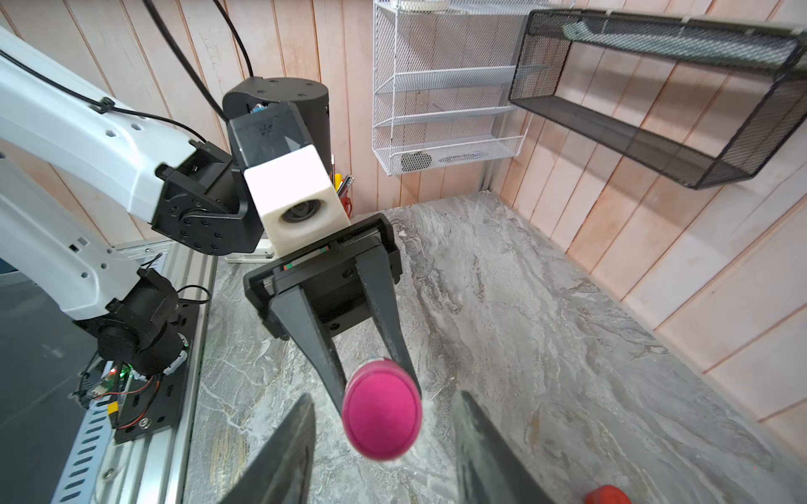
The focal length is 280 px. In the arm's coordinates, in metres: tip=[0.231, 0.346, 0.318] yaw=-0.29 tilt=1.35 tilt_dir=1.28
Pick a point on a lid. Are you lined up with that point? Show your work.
Lid: pixel (381, 418)
Where the gripper would land if lowered vertically: (388, 433)
Error right in the image ~ -0.003 m
Error up in the image ~ 0.004 m
Image right, in the arm's axes = (cos(yaw), sin(yaw)) = (cos(-0.29), sin(-0.29)) = (0.958, -0.286)
Image up, in the arm's axes = (-sin(yaw), cos(yaw)) = (0.286, 0.958)
Move = error right * image right + error up * image up = -0.003 * (0.958, -0.286) + 0.004 * (0.286, 0.958) = (-0.002, 0.005) m
Goal = tip + move = (0.231, 0.346) + (-0.002, 0.005) = (0.229, 0.351) m
Length of the move = sqrt((-0.002)**2 + 0.005**2) = 0.005 m
Lined up (within 0.02 m)? 0.005 < 0.02, so yes
